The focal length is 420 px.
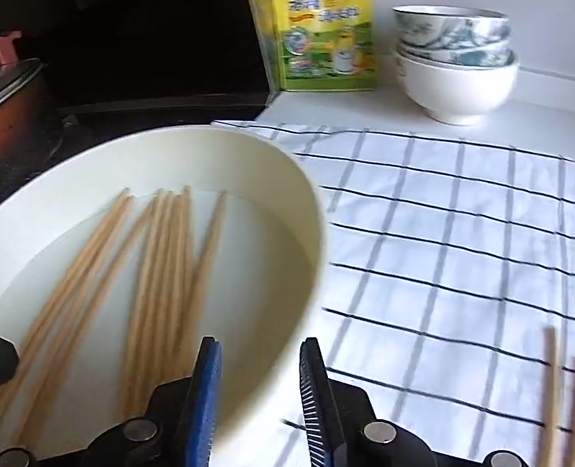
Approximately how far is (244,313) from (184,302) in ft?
0.128

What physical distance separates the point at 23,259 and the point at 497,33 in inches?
18.65

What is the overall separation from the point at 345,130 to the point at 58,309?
307 millimetres

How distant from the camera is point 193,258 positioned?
280 millimetres

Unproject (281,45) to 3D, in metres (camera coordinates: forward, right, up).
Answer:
(0.503, -0.004, 0.246)

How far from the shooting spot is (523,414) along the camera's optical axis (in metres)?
0.184

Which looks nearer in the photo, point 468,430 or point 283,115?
point 468,430

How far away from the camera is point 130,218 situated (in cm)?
32.9

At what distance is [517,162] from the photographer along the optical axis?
318 millimetres

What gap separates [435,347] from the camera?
0.228 meters

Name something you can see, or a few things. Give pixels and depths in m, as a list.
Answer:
- checked cloth (559, 257): 0.259 m
- plate (291, 202): 0.268 m

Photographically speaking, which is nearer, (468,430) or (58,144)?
(468,430)

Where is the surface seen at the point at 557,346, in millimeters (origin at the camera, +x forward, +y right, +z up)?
(209, 168, -66)

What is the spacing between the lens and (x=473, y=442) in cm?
18.0

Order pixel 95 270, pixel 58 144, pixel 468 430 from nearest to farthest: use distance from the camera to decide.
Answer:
pixel 468 430 → pixel 95 270 → pixel 58 144

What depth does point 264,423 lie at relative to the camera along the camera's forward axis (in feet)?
0.527

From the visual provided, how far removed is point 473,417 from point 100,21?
2.134ft

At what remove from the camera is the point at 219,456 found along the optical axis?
0.137 meters
